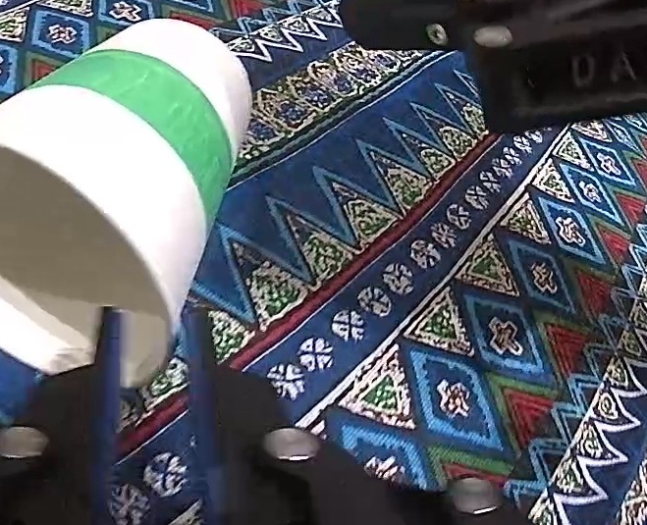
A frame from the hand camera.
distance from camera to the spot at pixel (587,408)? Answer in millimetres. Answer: 200
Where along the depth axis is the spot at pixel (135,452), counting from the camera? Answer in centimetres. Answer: 14.5
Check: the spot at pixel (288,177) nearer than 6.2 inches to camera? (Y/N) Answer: N
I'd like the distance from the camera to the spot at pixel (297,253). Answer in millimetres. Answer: 197
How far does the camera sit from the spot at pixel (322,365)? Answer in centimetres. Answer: 17.8
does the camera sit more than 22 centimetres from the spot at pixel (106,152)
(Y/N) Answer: N
